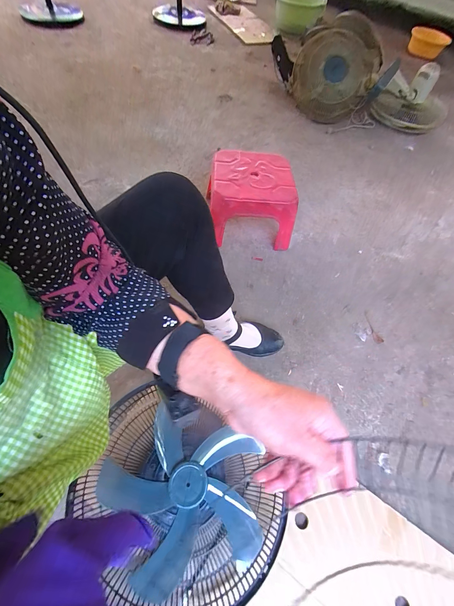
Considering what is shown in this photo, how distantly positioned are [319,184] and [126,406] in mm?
1199

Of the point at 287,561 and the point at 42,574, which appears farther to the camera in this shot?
the point at 287,561

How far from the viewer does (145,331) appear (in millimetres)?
278

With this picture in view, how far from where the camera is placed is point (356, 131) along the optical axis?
4.804 ft

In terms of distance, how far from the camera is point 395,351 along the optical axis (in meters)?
0.783

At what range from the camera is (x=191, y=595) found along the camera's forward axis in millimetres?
466

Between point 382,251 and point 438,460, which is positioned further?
point 382,251

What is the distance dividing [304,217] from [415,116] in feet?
3.780

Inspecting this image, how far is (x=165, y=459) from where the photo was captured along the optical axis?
55.2 centimetres

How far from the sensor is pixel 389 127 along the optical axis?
1507 mm

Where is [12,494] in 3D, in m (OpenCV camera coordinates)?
(-0.251, 0.224, 0.304)

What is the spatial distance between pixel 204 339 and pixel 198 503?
0.443 meters

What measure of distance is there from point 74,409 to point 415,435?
2.574 feet

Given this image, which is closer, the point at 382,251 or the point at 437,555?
the point at 437,555

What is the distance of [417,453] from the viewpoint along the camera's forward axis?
63.8cm

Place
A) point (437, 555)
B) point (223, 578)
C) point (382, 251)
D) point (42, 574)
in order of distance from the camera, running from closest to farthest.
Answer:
1. point (42, 574)
2. point (223, 578)
3. point (437, 555)
4. point (382, 251)

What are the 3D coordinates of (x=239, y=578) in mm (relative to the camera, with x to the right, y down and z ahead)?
(22, 508, 479)

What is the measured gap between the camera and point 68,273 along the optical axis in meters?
0.228

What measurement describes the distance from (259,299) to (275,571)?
2.035ft

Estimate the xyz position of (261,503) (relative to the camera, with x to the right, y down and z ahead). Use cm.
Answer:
(7.2, 41.7, 54.1)

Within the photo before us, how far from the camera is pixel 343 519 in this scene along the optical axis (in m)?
0.560

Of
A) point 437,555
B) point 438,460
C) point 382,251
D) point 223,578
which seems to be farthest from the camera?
point 382,251

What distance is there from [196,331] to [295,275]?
2.303 feet
